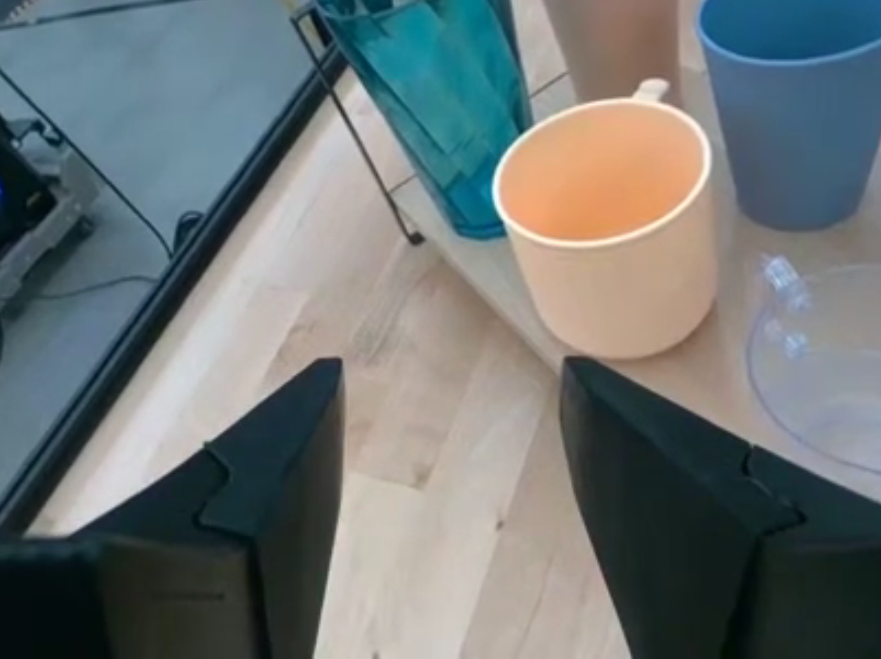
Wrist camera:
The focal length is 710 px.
To set a cup down as far from the blue cup at (811,20) as possible, which side of the image should it go on, left or right?
Left.
If a caption for this image read 'the blue cup at (811,20) is on the left, the orange cup at (600,185) is on the right', would the caption contain an error?
Yes.
